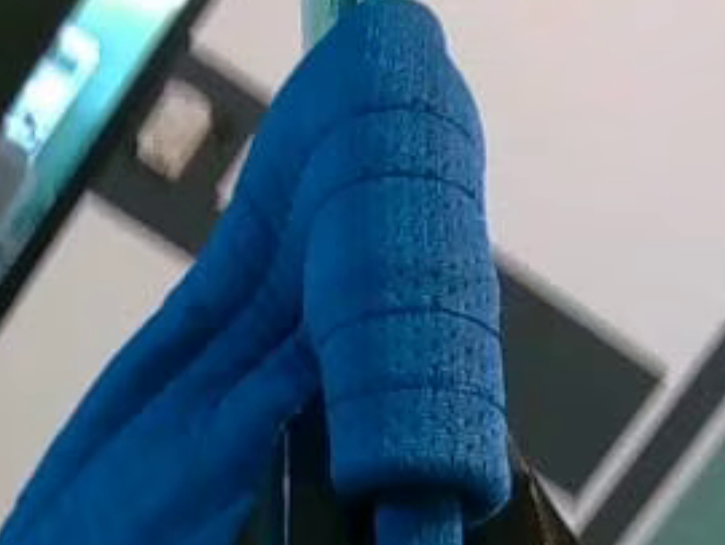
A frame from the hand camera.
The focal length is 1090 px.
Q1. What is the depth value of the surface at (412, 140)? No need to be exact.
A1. Approximately 9 cm

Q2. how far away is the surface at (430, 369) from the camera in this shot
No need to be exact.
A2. Approximately 8 cm

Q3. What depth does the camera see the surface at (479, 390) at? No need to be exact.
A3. Approximately 8 cm

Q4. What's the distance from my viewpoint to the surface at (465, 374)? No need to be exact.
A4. Approximately 8 cm

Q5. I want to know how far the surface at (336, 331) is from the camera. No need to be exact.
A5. Approximately 8 cm

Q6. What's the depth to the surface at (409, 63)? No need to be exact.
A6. Approximately 9 cm

